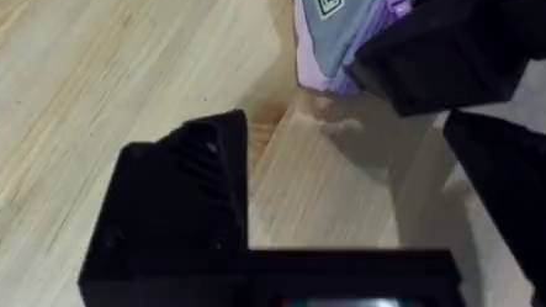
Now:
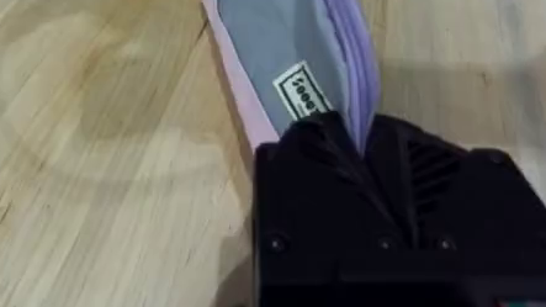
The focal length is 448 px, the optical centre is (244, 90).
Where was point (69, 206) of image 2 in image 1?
[166, 22]
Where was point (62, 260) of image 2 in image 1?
[158, 54]
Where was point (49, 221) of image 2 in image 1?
[153, 30]
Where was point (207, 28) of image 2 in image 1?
out of view
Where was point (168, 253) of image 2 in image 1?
[224, 62]
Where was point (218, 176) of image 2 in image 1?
[270, 19]
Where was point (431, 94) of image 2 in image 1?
out of view
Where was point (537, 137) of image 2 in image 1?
out of view
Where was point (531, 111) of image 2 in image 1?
out of view
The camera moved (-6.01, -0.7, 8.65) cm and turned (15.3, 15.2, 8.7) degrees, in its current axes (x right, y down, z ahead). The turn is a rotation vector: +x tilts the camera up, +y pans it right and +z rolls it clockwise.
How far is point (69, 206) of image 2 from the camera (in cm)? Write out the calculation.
In image 1: (166, 22)
Lens distortion: small
Without the rotation = (166, 22) rotated by (-15.3, -15.2, -8.7) degrees = (33, 165)
Shift in y = 165 - 206 = -41 px
Pixels from centre = 165 - 90 = 75 px
Depth = (focal length × move down - pixels from centre × move ahead) / shift = (448 × (-0.7) - 75 × 8.65) / (-41) = (-313.6 - 648.75) / (-41) = -962.35 / (-41) = 23.5 cm
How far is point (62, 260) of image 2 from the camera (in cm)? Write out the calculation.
In image 1: (158, 54)
Lens distortion: small
Without the rotation = (158, 54) rotated by (-15.3, -15.2, -8.7) degrees = (26, 202)
Shift in y = 202 - 260 = -58 px
Pixels from centre = 202 - 90 = 112 px
Depth = (focal length × move down - pixels from centre × move ahead) / shift = (448 × (-0.7) - 112 × 8.65) / (-58) = (-313.6 - 968.8) / (-58) = -1282.4 / (-58) = 22.1 cm
